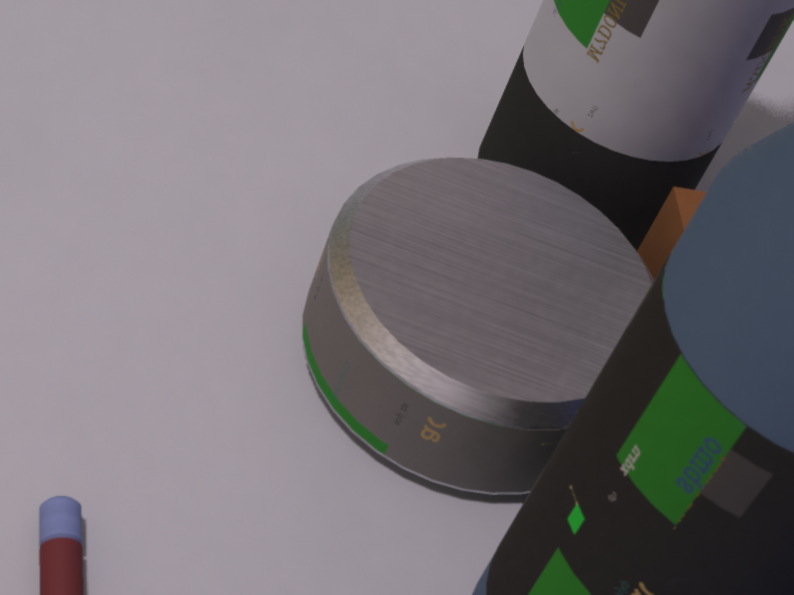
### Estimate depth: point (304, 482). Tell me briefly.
Roughly 38.4 centimetres.

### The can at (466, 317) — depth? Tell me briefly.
That's 38.3 centimetres.

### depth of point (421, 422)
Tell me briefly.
Close to 37.7 centimetres.

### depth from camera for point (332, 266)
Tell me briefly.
Approximately 38.7 centimetres.

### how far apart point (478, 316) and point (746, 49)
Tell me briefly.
Looks like 9.6 centimetres.

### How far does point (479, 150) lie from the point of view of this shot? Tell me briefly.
It's about 47.6 centimetres away.

